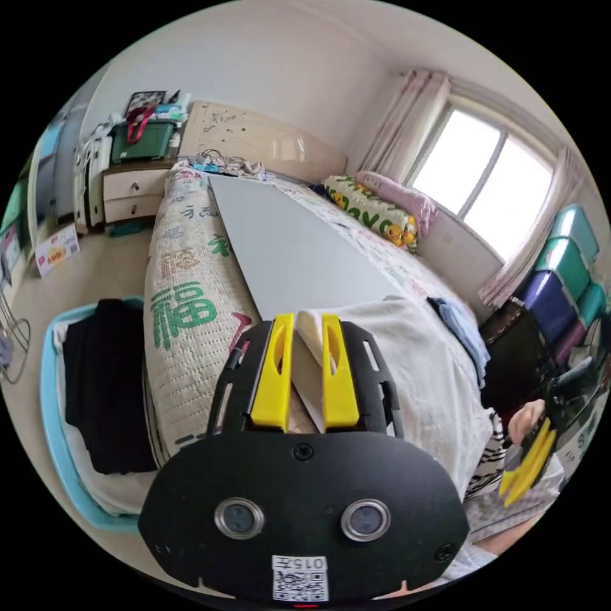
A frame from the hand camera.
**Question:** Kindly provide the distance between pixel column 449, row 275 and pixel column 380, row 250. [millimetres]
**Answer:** 1903 mm.

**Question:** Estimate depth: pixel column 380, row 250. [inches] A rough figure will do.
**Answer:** 55 in.

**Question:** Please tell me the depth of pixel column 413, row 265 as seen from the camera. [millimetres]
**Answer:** 1682 mm.

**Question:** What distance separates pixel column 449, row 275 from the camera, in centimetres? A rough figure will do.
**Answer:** 232 cm.

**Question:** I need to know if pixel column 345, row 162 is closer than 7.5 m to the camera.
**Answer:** Yes.

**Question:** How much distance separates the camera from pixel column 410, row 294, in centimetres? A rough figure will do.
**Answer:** 98 cm.

